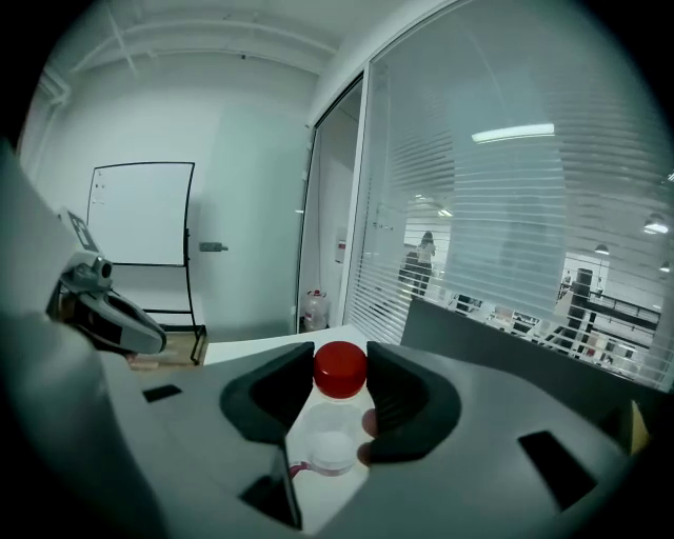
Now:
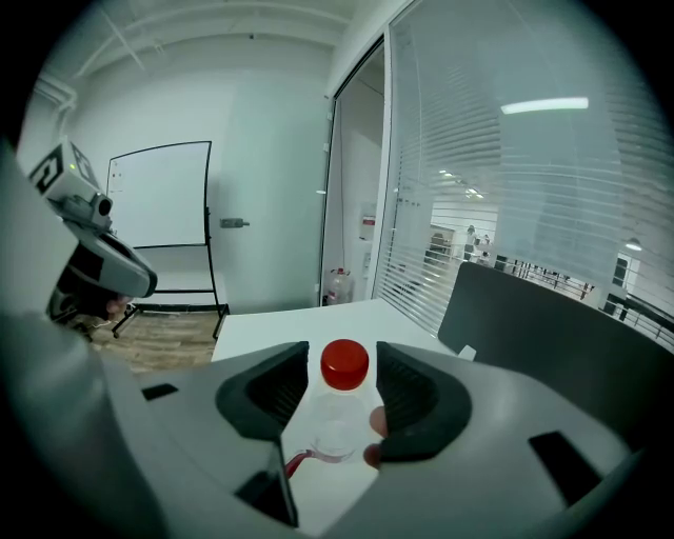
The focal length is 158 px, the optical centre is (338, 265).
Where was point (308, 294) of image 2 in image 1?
[284, 316]
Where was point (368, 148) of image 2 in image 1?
[344, 175]
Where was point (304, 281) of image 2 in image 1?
[281, 304]
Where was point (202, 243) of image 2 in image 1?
[181, 264]
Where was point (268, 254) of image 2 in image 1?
[245, 277]
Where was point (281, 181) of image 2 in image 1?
[260, 207]
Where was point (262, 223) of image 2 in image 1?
[241, 248]
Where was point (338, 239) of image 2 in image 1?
[314, 262]
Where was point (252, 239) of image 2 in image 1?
[230, 263]
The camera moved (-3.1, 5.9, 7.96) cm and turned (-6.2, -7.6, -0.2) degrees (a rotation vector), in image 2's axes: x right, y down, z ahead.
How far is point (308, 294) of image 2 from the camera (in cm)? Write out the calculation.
In image 1: (284, 316)
Lens distortion: small
Without the rotation = (284, 316) rotated by (6.2, 7.6, 0.2) degrees = (308, 296)
Disparity in y = 296 - 294 = 2 px, too small to triangulate
Depth ≈ 163.4 cm
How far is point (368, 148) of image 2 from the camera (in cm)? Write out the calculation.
In image 1: (344, 175)
Lens distortion: too large to triangulate
Depth ≈ 172.7 cm
